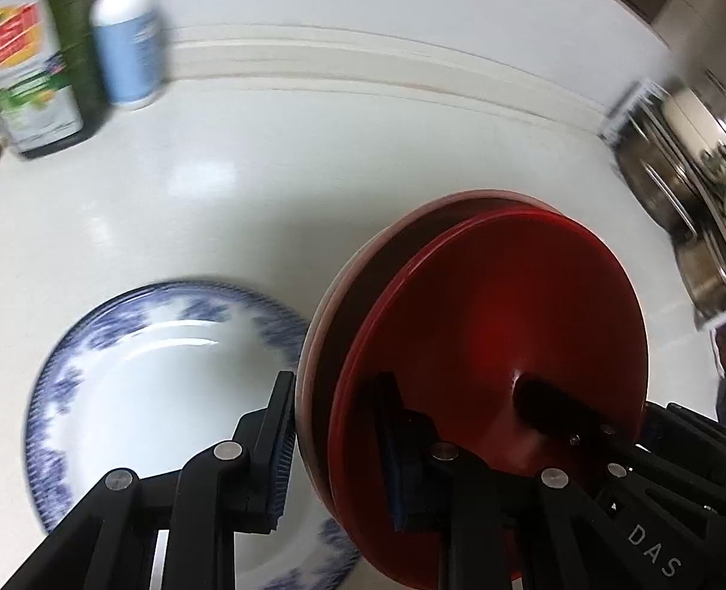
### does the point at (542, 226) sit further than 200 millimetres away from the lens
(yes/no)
No

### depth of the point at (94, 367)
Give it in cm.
16.7 centimetres

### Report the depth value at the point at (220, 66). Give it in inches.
12.2 inches

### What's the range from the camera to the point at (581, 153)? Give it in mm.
457 millimetres

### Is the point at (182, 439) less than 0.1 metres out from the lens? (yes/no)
No

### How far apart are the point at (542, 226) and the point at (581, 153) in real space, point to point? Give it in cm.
47.5 centimetres

